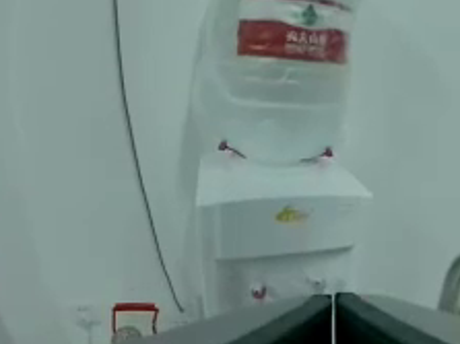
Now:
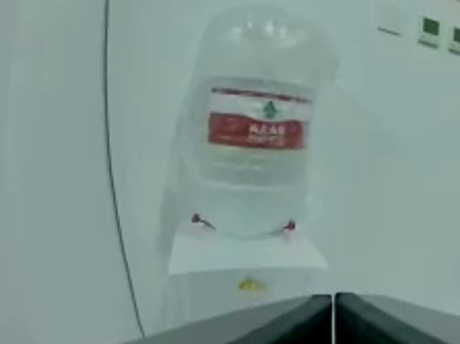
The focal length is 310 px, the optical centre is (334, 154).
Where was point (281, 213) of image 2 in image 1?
[319, 137]
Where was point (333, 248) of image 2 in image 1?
[364, 181]
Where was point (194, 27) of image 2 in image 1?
out of view
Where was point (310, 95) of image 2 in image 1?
[352, 3]
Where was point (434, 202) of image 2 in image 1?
out of view
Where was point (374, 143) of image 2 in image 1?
[410, 68]
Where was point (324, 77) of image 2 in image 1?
out of view
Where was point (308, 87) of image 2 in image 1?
out of view
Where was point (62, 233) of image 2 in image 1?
[74, 172]
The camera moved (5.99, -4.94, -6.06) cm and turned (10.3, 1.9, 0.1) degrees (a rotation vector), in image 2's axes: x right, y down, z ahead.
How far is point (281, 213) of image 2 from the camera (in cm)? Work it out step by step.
Same point in image 1: (319, 137)
Lens distortion: small
Without the rotation = (319, 137) rotated by (-10.3, -1.9, -0.1) degrees = (309, 193)
Parallax in x = 309 - 281 = 28 px
Pixels from centre = 309 - 334 = -25 px
Depth = (focal length * move right - pixels from centre * move ahead) / parallax = (310 * 5.99 - (-25) * (-6.06)) / 28 = (1856.9 - 151.5) / 28 = 1705.4 / 28 = 60.9 cm
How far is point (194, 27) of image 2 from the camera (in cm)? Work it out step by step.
Same point in image 1: out of view, so can't triangulate
Estimated depth ≈ 67.3 cm
